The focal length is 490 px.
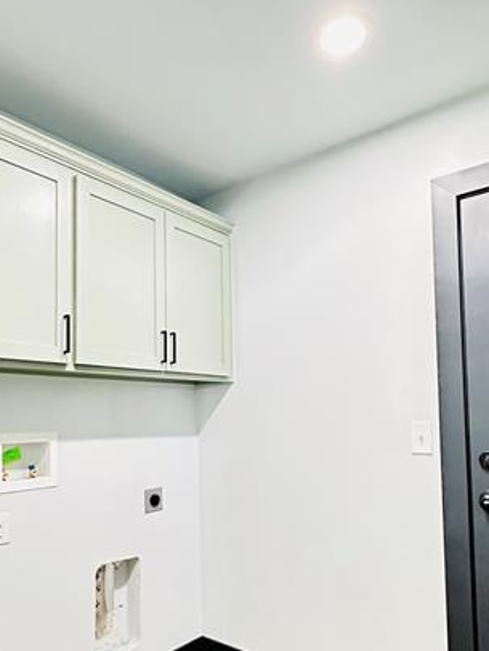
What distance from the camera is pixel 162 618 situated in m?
2.47

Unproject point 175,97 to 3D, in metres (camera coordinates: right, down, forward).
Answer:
(-0.29, -0.91, 2.18)

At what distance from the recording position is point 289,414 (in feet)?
8.22

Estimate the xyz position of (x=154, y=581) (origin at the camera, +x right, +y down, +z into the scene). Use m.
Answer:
(-0.48, 1.39, 2.47)

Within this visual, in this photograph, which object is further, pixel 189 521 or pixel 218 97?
pixel 189 521

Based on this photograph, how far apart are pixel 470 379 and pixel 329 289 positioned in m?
0.78

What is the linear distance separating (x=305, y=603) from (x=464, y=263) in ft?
5.70

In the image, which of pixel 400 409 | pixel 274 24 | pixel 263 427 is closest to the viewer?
pixel 274 24

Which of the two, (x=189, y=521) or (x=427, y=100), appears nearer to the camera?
(x=427, y=100)

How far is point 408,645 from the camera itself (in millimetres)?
1955

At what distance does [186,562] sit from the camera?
2.66 m

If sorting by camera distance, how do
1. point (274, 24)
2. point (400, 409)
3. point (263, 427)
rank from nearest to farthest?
point (274, 24) < point (400, 409) < point (263, 427)

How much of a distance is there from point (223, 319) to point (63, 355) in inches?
40.1

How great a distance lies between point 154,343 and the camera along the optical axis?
233 cm

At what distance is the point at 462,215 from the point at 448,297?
0.33m

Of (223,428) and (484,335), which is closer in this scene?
(484,335)

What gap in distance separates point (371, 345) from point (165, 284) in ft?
3.34

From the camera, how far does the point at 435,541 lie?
1965mm

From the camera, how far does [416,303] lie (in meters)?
2.18

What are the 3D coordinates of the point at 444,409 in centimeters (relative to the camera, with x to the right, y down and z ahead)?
(82, 37, 202)

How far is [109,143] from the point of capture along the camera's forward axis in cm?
252

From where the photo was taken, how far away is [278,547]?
95.7 inches

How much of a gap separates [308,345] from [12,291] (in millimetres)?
1368
